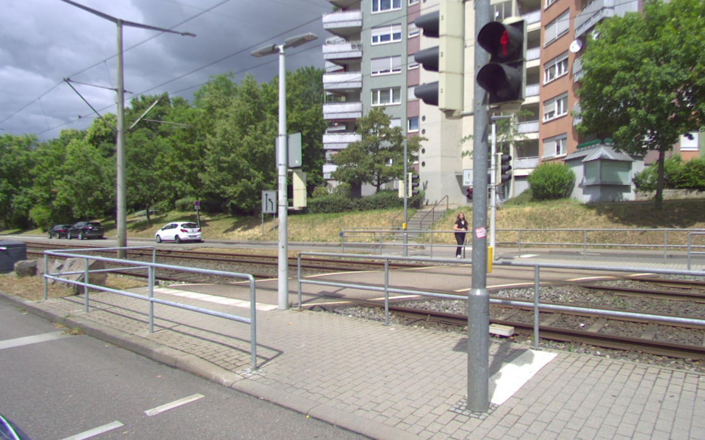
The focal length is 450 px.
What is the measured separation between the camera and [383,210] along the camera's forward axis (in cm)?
2906

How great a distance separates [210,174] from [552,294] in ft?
97.1

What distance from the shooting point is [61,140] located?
7545 cm

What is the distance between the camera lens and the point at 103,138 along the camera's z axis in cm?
7388

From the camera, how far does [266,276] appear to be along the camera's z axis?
38.9 ft

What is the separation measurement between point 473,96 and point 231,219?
126 feet

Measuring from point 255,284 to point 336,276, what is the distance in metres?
1.84

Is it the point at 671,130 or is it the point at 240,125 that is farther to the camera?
the point at 240,125

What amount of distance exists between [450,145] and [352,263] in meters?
25.7

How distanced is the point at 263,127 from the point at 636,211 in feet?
87.7

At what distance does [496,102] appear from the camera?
125 inches

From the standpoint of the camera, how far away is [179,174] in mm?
41547

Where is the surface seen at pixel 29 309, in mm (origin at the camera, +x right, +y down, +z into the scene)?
(-5573, 1504, 8203)

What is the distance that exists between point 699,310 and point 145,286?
34.1 ft

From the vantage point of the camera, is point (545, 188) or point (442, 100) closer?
point (442, 100)

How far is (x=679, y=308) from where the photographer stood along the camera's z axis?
6.78m

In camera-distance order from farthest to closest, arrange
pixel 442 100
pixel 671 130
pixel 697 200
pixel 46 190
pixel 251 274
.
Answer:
1. pixel 46 190
2. pixel 697 200
3. pixel 671 130
4. pixel 251 274
5. pixel 442 100

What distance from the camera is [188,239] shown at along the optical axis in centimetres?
3200

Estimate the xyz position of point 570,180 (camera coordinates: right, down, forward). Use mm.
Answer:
(13545, -2422, 27361)

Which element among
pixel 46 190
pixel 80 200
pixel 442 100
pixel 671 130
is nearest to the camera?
pixel 442 100

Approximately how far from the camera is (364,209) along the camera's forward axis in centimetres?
3417

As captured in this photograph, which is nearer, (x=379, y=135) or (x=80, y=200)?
(x=379, y=135)

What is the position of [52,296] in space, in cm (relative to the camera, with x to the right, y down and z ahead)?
(-578, 143, 911)
